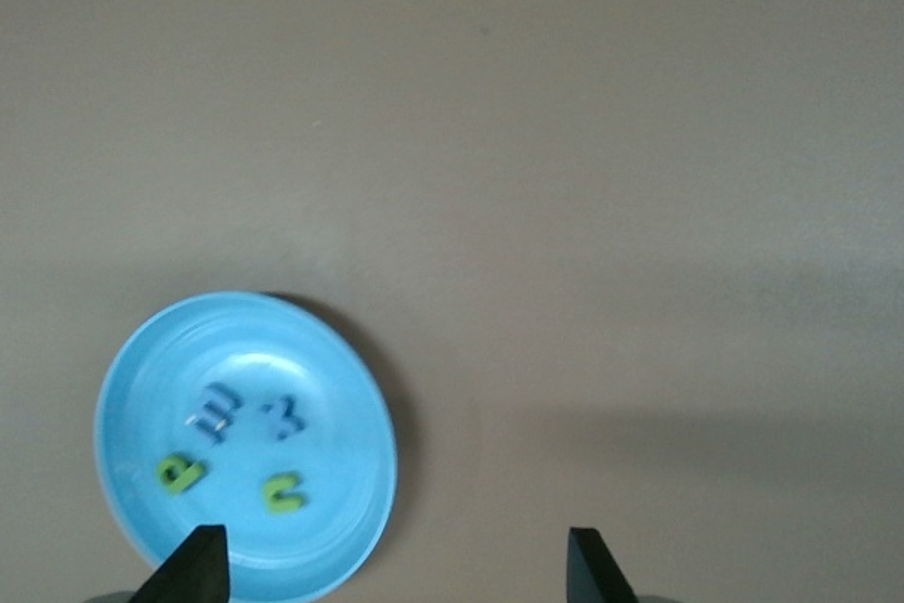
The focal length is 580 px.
**Question:** How much more forward travel do the fingers need to be level with the blue plate at pixel 242,418 (cm)? Number only.
**Answer:** 20.7

**Question:** left shift needed to align gripper with the blue plate at pixel 242,418? (Y/N)
**Answer:** Y

**Question:** Fingertips to the green p-like letter at pixel 177,473: how far (cm)? Number only.
**Answer:** 27.4

